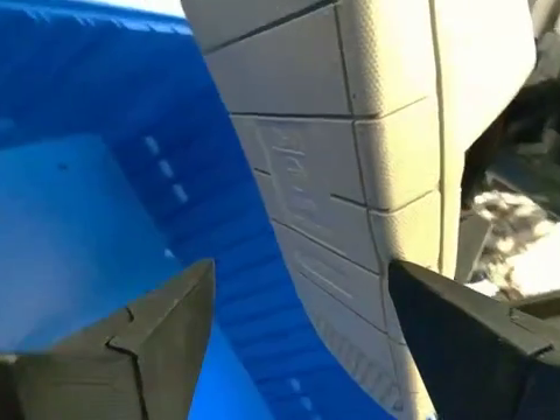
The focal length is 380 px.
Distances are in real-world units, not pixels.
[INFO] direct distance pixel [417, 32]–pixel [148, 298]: 0.09 metres.
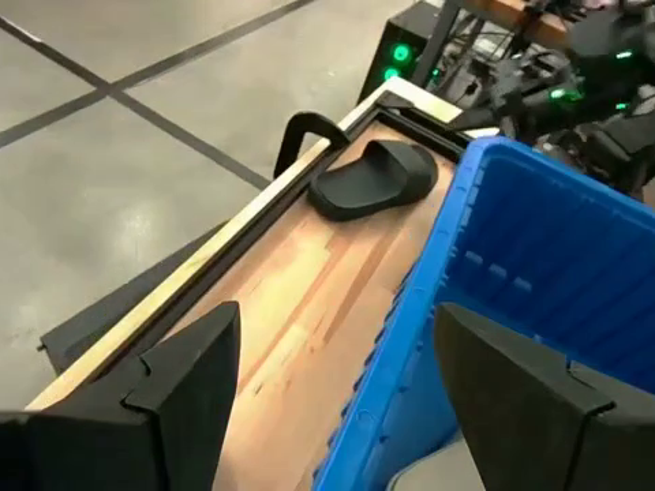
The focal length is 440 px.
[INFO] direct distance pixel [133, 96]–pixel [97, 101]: 0.17 metres.
